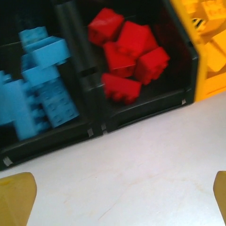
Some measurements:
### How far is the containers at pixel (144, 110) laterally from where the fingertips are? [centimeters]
2.5 centimeters right

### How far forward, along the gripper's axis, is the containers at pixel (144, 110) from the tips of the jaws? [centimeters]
12.9 centimeters

